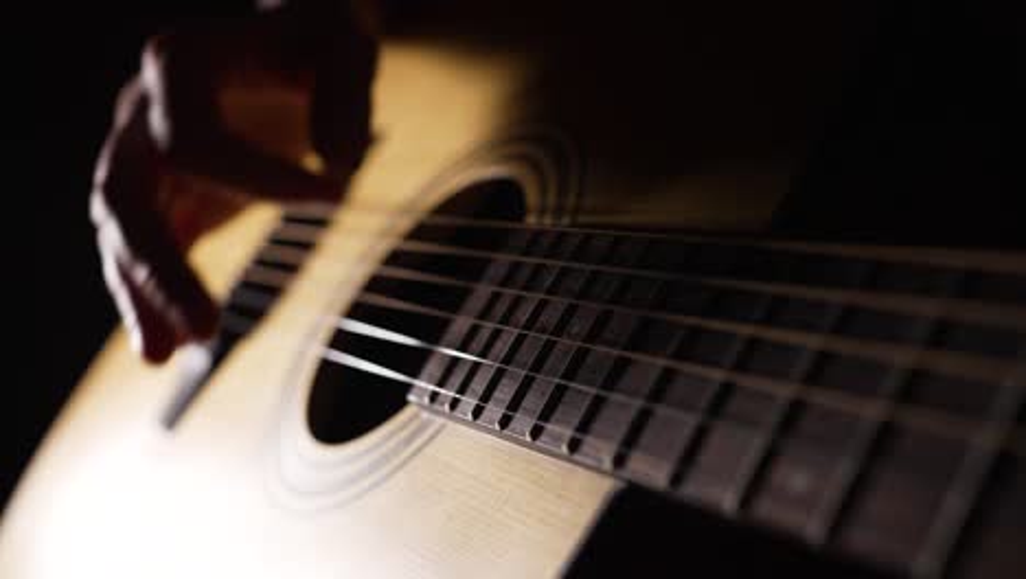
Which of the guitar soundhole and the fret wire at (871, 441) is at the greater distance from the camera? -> guitar soundhole
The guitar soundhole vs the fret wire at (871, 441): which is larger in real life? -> guitar soundhole
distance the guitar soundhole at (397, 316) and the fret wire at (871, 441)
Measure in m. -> 0.197
